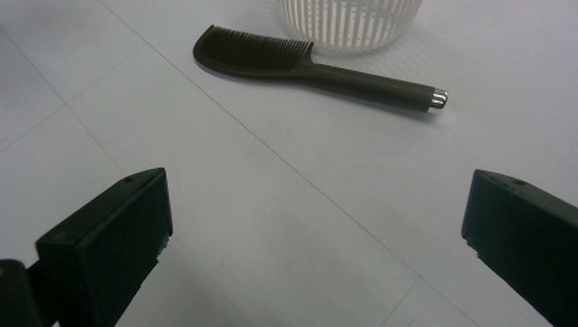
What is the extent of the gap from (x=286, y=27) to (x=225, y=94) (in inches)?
3.48

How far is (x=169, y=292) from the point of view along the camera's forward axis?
19.3 centimetres

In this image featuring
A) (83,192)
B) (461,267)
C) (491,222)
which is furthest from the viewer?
(83,192)

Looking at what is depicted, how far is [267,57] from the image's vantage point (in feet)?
0.827

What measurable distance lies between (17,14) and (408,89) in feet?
1.334

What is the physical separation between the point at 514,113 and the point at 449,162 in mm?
65

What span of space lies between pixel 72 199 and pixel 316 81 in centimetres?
21.0

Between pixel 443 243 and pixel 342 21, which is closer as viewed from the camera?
pixel 443 243

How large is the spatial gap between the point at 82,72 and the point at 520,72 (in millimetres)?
378

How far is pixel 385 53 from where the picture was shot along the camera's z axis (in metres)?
0.249

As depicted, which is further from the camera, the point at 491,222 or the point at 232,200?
the point at 232,200

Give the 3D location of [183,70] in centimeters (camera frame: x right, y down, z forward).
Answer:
(-9.4, -8.5, 26.6)

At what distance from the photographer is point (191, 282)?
194mm

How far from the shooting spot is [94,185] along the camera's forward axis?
22.9 cm

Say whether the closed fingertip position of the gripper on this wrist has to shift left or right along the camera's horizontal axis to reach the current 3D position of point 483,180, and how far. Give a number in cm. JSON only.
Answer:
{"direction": "right", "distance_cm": 4.8}

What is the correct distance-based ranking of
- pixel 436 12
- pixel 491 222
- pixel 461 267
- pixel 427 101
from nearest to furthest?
pixel 491 222 → pixel 461 267 → pixel 427 101 → pixel 436 12

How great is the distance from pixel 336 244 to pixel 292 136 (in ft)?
0.282

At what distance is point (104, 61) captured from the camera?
0.280m

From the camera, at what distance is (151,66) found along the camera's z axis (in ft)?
0.892

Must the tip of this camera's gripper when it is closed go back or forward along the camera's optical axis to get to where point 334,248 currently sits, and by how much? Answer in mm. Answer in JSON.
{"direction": "forward", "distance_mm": 80}

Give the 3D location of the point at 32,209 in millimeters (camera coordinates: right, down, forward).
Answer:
(-197, 35, 226)

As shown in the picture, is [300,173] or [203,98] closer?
[300,173]

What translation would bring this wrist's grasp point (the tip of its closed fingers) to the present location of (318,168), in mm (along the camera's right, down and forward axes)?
(13, -5, 103)

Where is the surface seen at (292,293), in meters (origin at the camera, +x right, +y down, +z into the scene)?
(0.003, 0.081, 0.185)

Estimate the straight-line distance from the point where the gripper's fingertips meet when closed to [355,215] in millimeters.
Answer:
98

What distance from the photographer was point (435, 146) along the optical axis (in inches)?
8.36

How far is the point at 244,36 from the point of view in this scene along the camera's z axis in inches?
10.61
